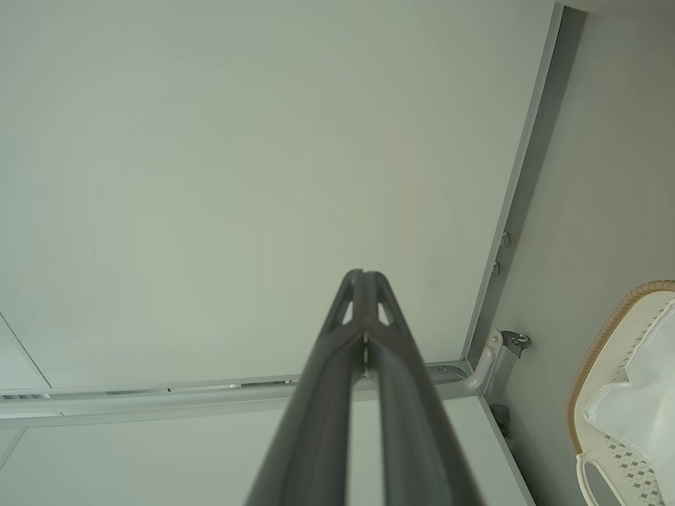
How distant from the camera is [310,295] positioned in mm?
845

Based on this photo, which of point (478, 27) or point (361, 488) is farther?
point (361, 488)

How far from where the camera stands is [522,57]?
0.590 metres

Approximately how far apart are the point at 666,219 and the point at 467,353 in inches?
25.70

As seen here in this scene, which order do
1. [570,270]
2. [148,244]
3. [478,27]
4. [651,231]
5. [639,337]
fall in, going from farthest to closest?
[148,244], [570,270], [478,27], [651,231], [639,337]

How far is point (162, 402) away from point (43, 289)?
0.380 metres

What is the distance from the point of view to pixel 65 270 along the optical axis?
2.507 ft

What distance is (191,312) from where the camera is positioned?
2.778ft

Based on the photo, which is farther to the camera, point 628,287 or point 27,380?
point 27,380

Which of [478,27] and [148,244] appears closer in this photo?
[478,27]

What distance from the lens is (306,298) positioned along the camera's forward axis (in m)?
0.848

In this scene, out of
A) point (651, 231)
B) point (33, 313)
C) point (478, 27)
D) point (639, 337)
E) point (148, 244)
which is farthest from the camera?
point (33, 313)

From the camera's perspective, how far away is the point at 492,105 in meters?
0.631

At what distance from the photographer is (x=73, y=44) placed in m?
0.553

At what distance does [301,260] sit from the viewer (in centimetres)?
79.1

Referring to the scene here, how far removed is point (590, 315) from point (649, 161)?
0.914 feet

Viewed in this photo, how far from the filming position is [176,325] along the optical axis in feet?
2.842

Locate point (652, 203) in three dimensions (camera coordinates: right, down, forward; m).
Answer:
(0.461, -0.073, 0.471)

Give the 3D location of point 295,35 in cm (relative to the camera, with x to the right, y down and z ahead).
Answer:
(-6.9, -36.0, 56.6)

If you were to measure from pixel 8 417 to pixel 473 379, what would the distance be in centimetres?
115.5

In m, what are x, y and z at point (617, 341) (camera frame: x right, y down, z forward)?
(0.346, 0.110, 0.404)

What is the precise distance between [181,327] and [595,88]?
1.005m

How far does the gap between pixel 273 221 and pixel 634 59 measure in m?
0.679
